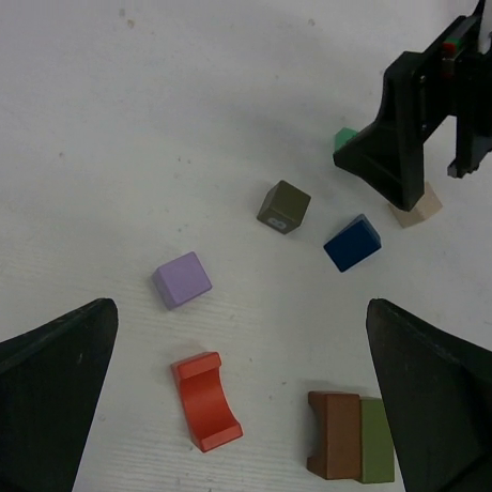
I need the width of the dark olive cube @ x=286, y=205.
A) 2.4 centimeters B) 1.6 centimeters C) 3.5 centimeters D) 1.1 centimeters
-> C)
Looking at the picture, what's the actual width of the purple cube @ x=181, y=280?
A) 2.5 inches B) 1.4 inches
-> B)
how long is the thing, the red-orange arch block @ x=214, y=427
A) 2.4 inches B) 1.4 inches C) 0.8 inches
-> A)
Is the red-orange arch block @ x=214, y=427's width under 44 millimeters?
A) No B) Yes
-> B)
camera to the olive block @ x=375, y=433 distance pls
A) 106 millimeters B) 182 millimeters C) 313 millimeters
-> C)
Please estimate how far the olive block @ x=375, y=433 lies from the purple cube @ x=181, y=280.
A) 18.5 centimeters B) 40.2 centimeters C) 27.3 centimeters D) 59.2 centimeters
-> A)
